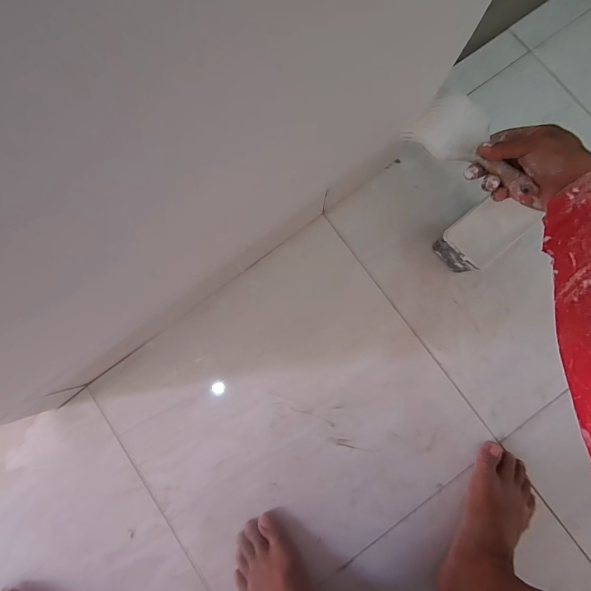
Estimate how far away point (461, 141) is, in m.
0.34
